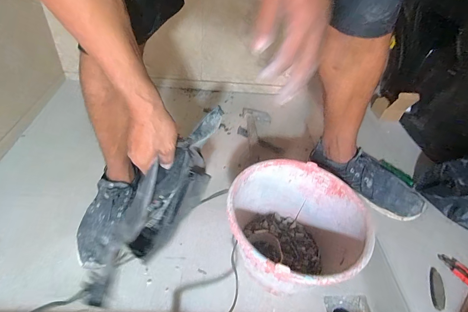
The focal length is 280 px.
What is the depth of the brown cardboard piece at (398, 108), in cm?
93.9
